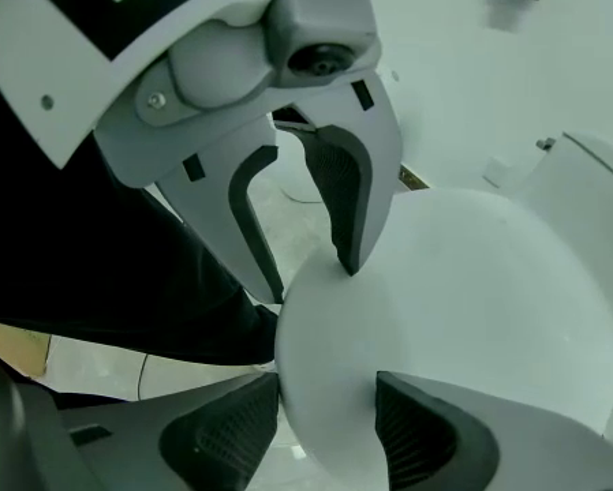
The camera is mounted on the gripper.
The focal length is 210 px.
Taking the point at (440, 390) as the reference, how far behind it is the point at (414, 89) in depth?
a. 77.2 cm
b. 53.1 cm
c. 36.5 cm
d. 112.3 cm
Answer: a
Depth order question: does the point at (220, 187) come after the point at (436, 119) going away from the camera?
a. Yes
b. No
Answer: b
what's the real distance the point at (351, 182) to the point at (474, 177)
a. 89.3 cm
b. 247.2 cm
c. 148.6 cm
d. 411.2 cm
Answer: a
